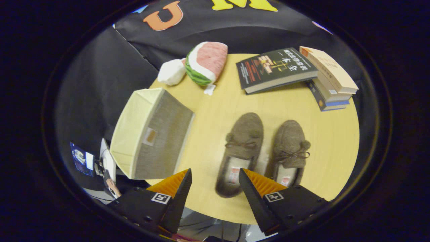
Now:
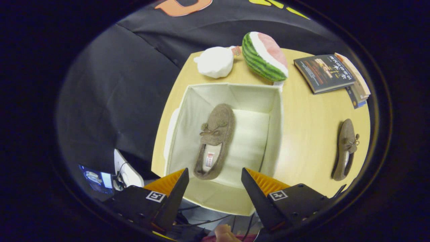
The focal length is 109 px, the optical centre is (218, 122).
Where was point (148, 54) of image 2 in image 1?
[138, 62]
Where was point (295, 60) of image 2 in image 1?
[237, 63]
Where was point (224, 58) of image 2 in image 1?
[171, 70]
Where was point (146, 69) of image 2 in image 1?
[135, 75]
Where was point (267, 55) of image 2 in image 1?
[194, 63]
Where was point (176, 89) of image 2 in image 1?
hidden
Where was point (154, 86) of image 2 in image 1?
hidden
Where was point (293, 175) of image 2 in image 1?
[203, 174]
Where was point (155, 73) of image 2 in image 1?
[142, 78]
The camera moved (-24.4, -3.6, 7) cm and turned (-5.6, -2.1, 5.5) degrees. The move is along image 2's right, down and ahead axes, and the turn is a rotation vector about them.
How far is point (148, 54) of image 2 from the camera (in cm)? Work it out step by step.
Same point in image 1: (138, 62)
Lens distortion: too large to triangulate
Depth ≈ 51.3 cm
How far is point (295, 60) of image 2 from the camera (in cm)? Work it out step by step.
Same point in image 1: (237, 63)
Lens distortion: too large to triangulate
Depth ≈ 27.2 cm
